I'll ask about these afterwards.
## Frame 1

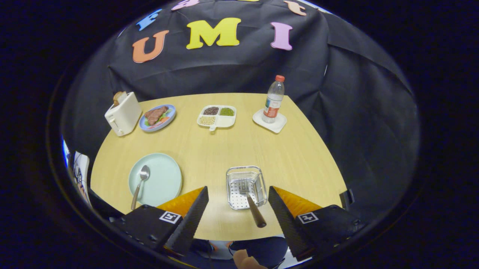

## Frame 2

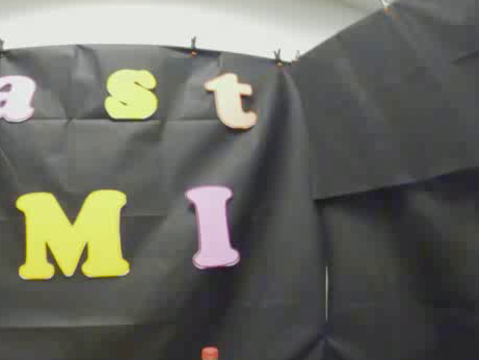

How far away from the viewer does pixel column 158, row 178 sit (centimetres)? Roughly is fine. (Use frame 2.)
110cm.
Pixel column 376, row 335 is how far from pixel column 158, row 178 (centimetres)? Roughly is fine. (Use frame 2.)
92cm.
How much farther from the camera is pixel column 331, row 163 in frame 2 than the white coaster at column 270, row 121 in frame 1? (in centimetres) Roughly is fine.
67cm.
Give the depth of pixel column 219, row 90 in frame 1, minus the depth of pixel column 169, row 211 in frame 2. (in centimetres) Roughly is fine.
-27cm.
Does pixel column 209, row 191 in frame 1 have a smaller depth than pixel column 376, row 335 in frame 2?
Yes.
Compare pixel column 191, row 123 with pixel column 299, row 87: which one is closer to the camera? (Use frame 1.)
Pixel column 191, row 123.
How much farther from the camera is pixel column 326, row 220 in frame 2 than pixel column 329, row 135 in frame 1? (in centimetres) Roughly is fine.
35cm.
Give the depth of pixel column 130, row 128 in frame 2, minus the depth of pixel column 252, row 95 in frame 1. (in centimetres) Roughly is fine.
40cm.
